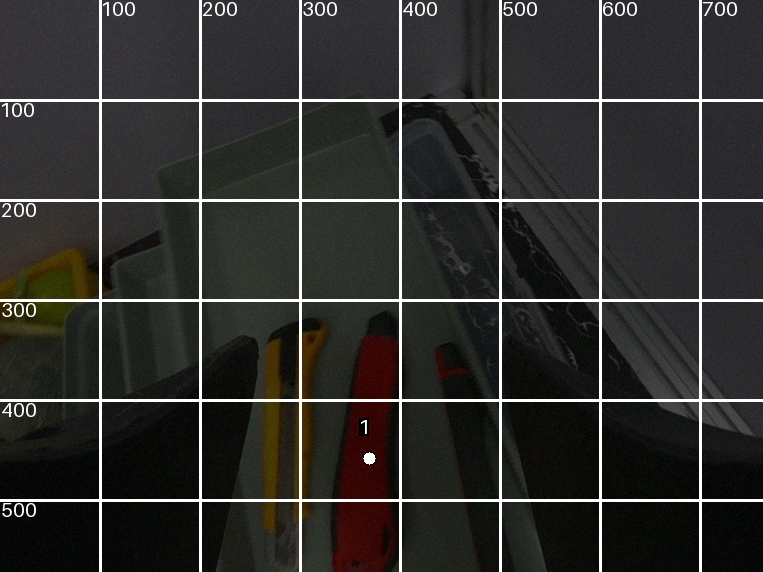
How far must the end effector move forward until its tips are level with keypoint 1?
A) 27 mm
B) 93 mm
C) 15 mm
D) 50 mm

C)

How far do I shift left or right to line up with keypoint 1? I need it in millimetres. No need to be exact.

8 mm to the left

